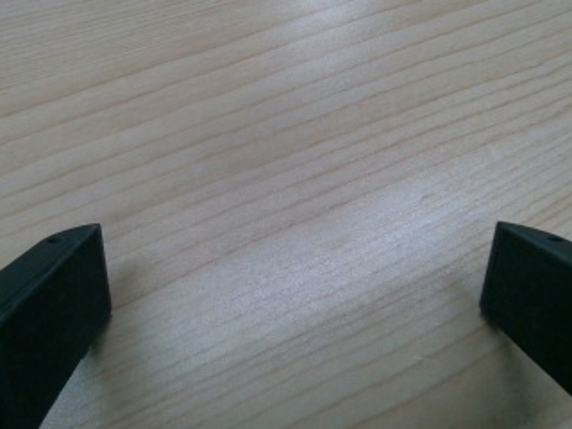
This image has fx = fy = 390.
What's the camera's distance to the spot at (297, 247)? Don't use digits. Ten centimetres
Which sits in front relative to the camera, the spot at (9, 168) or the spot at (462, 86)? The spot at (9, 168)
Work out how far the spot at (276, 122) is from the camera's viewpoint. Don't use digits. Twelve centimetres
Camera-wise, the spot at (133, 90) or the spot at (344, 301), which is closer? The spot at (344, 301)
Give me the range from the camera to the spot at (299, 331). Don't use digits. Ten centimetres
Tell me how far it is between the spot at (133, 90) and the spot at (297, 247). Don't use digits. Eight centimetres
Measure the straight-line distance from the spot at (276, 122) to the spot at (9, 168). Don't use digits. Eight centimetres
